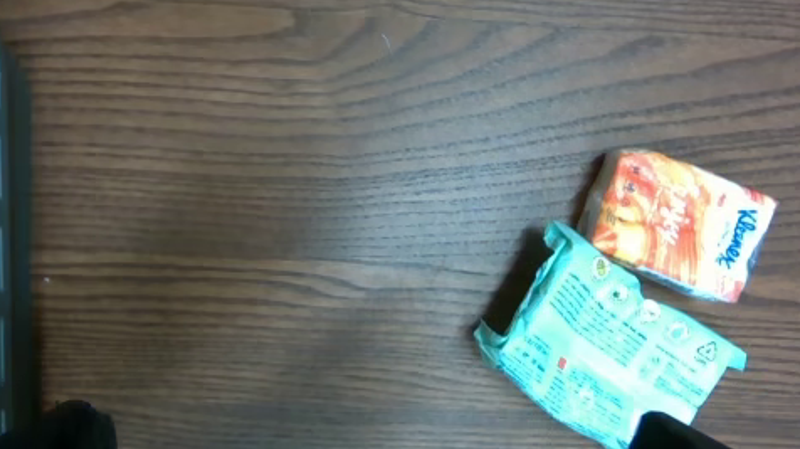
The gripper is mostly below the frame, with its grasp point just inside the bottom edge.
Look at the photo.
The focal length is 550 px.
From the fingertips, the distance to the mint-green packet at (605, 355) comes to 19.1 cm.
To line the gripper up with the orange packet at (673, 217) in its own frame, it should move 14.1 cm to the right and 2.7 cm down.
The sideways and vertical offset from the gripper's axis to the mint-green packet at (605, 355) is 11.1 cm to the right and 8.4 cm down.
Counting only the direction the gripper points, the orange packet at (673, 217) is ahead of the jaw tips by 15.8 cm.
